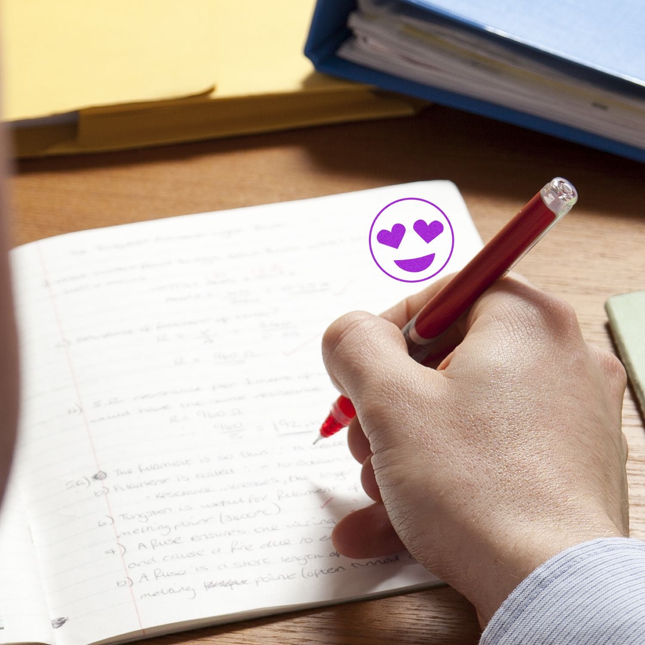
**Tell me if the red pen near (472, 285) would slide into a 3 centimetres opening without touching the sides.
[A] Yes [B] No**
A

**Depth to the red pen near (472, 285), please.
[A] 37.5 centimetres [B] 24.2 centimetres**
A

